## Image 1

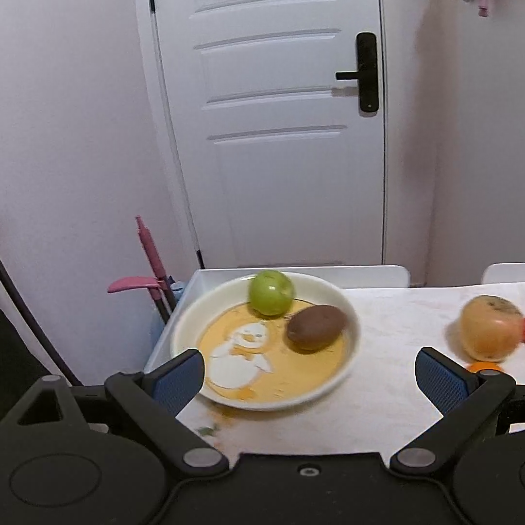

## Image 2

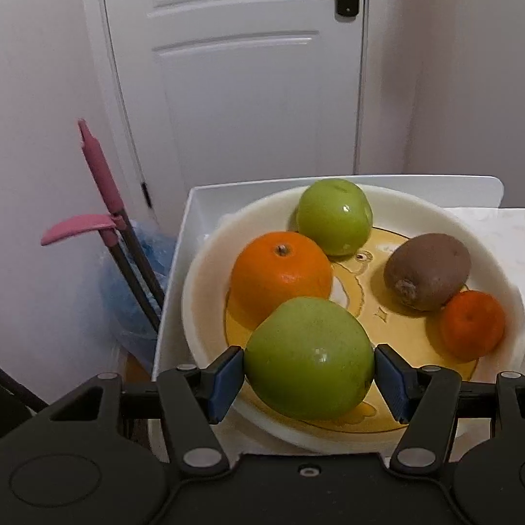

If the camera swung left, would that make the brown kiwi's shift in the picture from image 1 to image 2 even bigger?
Yes.

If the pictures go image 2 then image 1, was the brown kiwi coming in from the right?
Yes.

